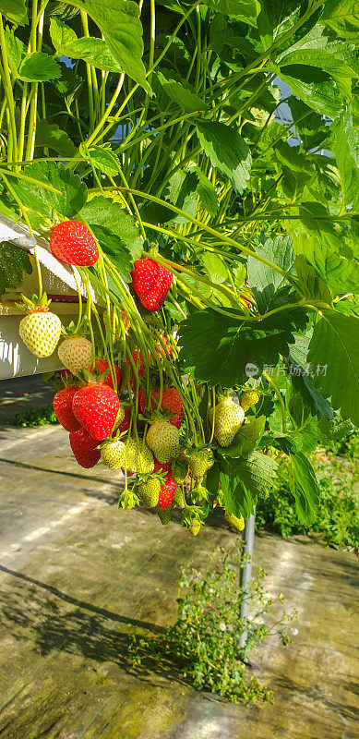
Give me the width of the cluster of strawberries at column 134, row 415, please. Answer in centimetres. Digits only.
14.4

real length of the white unripe strawberry at column 40, row 327? Answer in centimetres. Digits only.
4.0

gripper aperture needed for the white unripe strawberry at column 40, row 327? Answer in centimetres. Digits only.
2.7

With the gripper opened to 1.3 cm, will the ripe red strawberry at column 96, row 408 fit between the fingers?
nope

In the real world, how long is the green strawberry leaf at column 235, row 344? Answer in centimetres. Digits only.
8.6

Length of the cluster of strawberries at column 134, row 415 (longest side)? Answer in centimetres. Digits only.
24.7

For this photo, is the vertical metal rod or the ripe red strawberry at column 96, row 408 closer to the camera?
ripe red strawberry

